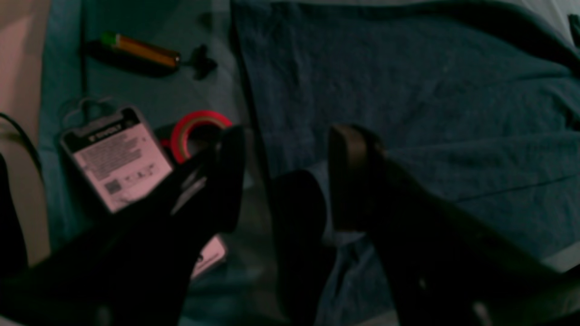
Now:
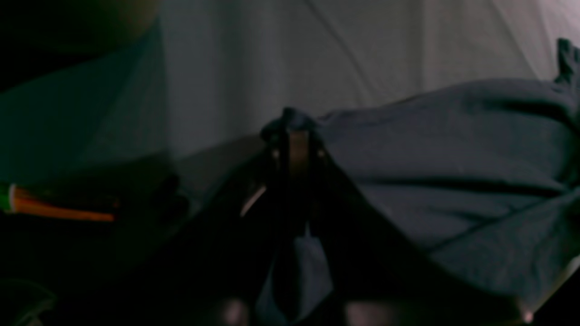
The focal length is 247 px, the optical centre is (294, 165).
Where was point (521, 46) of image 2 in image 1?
out of view
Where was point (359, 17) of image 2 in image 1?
out of view
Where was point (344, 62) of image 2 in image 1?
out of view
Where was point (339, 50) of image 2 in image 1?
out of view
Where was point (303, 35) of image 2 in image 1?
out of view
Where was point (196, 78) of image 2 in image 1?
out of view
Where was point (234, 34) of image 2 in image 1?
out of view
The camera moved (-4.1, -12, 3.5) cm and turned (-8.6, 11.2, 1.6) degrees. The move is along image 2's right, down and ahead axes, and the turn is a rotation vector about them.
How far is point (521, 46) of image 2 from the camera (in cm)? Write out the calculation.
In image 1: out of view, so can't triangulate
Depth ≈ 24.3 cm
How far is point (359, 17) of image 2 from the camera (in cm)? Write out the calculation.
In image 1: out of view, so can't triangulate
Depth ≈ 17.1 cm
